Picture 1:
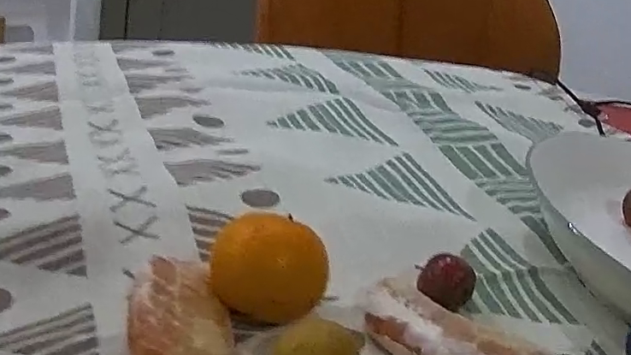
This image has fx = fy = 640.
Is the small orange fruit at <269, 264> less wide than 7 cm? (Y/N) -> Y
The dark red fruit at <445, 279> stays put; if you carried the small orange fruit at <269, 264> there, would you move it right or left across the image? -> Right
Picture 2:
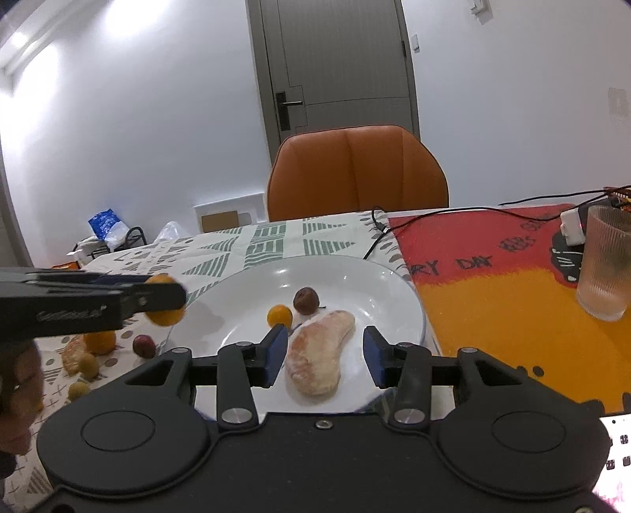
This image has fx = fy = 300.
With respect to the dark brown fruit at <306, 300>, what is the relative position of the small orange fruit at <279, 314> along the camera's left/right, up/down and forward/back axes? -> 2.1 cm left, then 0.9 cm down, then 2.4 cm back
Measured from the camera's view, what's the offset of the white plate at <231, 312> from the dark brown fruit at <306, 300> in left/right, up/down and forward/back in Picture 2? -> 7.2 cm left, then 1.4 cm down, then 0.6 cm forward
